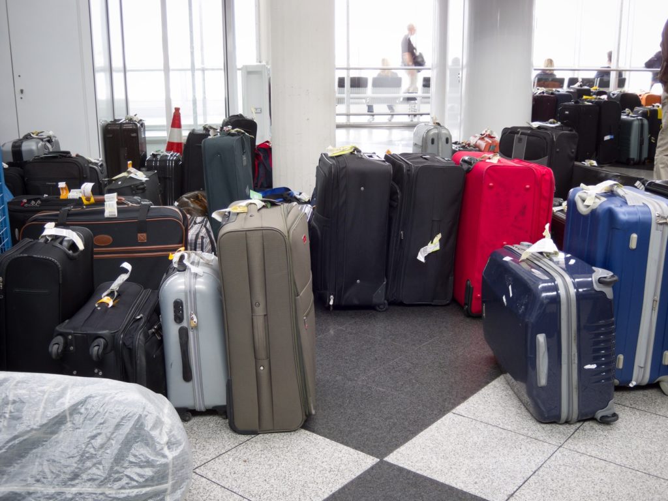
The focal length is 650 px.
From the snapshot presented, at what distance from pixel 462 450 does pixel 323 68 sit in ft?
11.7

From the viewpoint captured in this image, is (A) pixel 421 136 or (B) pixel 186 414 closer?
(B) pixel 186 414

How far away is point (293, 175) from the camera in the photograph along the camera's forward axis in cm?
532

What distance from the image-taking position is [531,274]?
8.04 feet

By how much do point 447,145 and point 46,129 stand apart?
14.5ft

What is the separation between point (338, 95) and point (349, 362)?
1302 cm

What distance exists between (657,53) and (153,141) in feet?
33.0

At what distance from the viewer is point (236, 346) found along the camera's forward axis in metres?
2.30

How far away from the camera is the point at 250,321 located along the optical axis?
7.50 feet

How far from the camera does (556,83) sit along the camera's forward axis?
1217cm

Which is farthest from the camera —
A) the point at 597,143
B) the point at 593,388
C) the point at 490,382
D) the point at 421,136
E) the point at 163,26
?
the point at 163,26

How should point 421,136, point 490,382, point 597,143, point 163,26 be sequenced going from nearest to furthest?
point 490,382 → point 421,136 → point 597,143 → point 163,26

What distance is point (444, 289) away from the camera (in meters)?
3.67

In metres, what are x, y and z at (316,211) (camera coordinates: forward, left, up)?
(3.66, 0.10, 0.22)

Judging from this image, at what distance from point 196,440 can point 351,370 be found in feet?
2.69

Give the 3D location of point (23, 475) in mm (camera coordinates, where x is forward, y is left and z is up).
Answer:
(1557, 740, -535)

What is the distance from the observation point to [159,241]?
3.23 meters

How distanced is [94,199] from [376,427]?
193cm

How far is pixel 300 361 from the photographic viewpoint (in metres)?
2.33

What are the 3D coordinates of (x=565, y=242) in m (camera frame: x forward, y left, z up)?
(2.84, -1.01, 0.03)

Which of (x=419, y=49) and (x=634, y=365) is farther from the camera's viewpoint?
(x=419, y=49)

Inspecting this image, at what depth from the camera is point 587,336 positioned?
2.34 m
